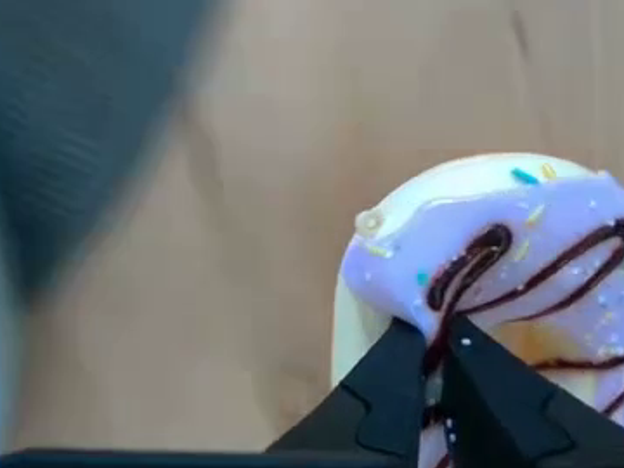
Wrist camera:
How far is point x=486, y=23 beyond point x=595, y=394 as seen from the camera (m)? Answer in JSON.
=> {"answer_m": 0.029}
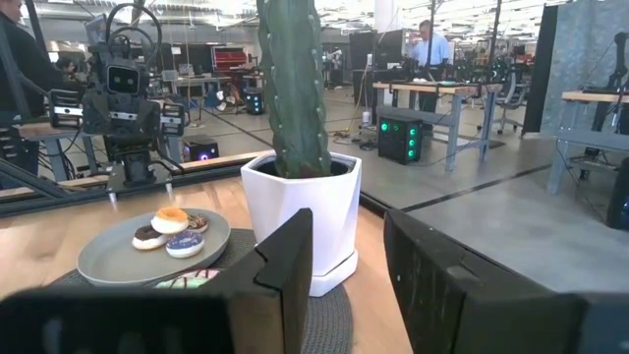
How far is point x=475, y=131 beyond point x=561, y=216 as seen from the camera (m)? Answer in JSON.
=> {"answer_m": 2.198}
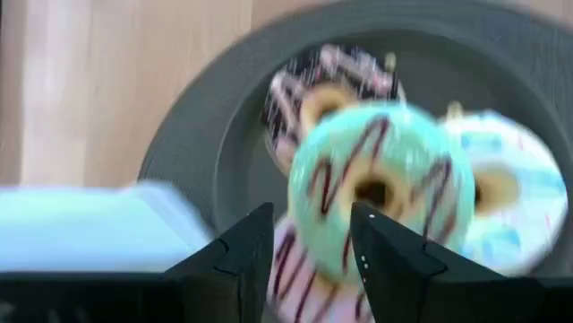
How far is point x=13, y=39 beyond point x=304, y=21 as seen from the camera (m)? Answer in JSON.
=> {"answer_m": 0.064}
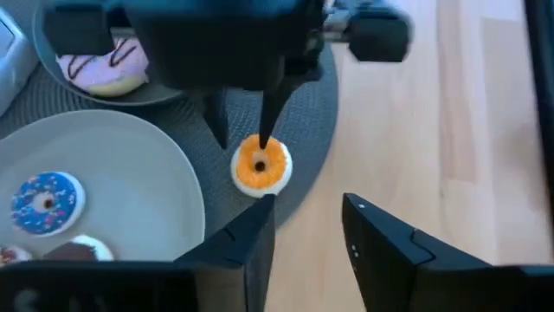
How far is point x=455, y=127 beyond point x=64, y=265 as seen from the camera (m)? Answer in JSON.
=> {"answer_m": 0.221}
